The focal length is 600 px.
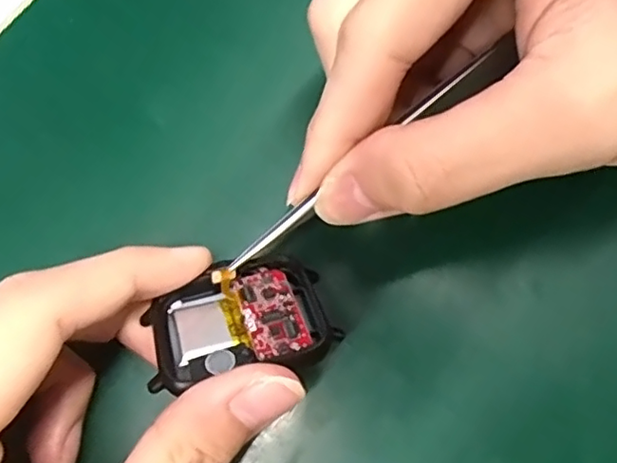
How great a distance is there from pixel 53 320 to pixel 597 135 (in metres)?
0.12

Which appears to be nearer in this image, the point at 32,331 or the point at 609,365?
the point at 32,331

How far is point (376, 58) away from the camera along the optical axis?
0.445 ft

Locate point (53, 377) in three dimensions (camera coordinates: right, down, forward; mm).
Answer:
(-69, 39, 163)

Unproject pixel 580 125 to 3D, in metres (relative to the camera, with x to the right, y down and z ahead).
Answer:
(0.056, -0.022, 0.124)

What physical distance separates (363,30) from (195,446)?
100 mm

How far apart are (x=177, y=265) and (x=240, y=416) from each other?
44 millimetres

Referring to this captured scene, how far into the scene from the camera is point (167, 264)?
0.514 feet

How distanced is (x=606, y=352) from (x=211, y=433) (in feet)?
0.39

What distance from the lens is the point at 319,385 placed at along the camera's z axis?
181 millimetres

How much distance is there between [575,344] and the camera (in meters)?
0.18

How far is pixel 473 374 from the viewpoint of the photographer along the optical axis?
7.16 inches

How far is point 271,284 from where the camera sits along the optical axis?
6.63 inches

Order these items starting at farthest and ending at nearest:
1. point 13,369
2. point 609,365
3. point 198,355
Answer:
point 609,365 → point 198,355 → point 13,369

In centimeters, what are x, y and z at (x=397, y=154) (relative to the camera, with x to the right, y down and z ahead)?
(2.0, -1.8, 13.7)

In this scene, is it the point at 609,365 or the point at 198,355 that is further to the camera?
the point at 609,365

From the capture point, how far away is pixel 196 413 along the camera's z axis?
134mm

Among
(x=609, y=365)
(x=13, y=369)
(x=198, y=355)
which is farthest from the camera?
(x=609, y=365)

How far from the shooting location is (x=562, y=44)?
129 millimetres

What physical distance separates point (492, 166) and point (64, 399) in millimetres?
125

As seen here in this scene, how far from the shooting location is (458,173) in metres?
0.13

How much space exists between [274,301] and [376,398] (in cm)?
4.6

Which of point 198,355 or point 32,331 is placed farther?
point 198,355
